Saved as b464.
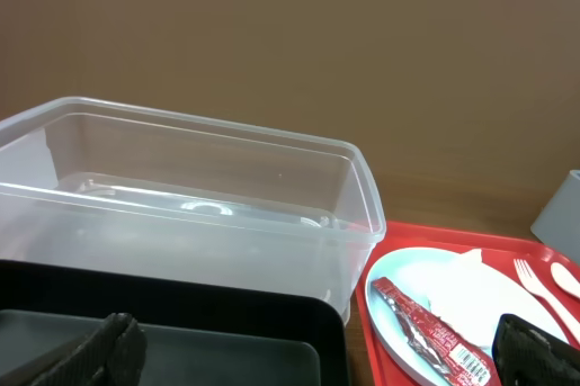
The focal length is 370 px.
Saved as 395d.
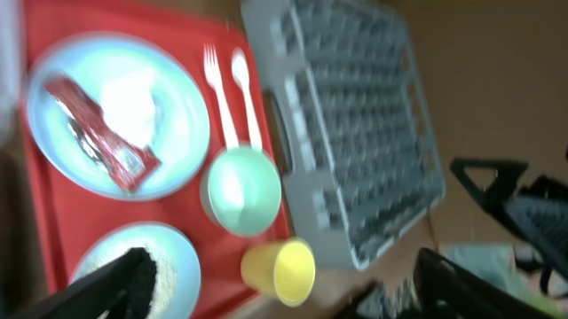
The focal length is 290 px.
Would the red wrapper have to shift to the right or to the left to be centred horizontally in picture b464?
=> Left.
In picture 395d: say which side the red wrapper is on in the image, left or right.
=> Left.
